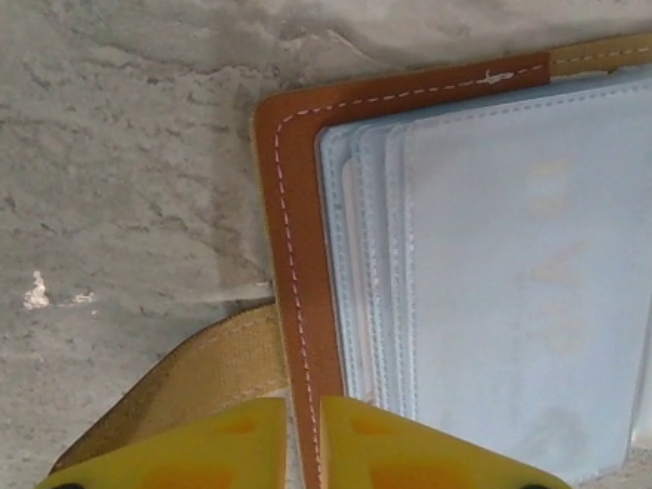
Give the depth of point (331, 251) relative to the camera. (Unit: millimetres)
110 millimetres.

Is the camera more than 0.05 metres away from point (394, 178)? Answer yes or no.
Yes.

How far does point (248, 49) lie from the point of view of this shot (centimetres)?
9.6 centimetres.

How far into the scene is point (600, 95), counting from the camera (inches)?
4.0 inches.

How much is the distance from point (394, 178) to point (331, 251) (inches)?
0.7 inches.

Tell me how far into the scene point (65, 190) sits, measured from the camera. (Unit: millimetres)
98 millimetres.

